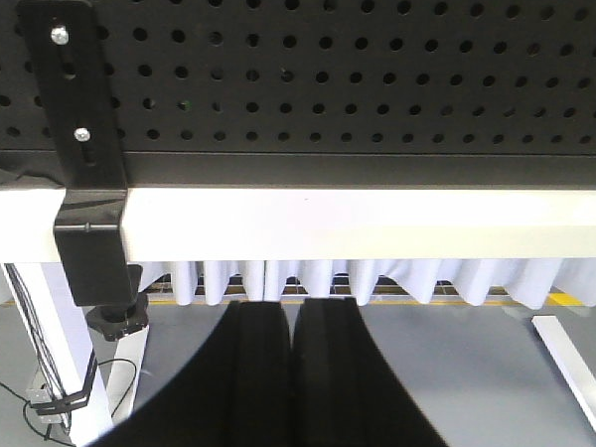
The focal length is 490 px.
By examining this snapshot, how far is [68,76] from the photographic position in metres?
0.22

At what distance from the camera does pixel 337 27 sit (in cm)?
22.2

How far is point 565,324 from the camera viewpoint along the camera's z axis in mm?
1364

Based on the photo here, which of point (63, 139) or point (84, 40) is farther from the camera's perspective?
point (63, 139)

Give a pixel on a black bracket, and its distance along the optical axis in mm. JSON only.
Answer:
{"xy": [85, 170], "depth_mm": 256}

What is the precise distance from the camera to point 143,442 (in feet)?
0.21

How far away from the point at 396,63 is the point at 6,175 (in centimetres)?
20.8

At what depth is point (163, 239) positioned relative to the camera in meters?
0.26

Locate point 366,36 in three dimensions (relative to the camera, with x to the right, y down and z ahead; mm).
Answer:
(32, -87, 225)

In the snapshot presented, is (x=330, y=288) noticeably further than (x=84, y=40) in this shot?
Yes

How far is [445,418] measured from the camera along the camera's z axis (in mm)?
1114

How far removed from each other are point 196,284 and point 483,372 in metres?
0.75

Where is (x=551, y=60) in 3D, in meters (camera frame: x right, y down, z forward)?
(0.125, -0.081, 0.242)

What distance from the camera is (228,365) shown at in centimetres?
8.5

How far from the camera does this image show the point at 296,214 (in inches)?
10.27

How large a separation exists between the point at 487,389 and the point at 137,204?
3.725 ft

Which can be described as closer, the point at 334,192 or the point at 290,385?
the point at 290,385

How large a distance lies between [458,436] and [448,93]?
1.02 m
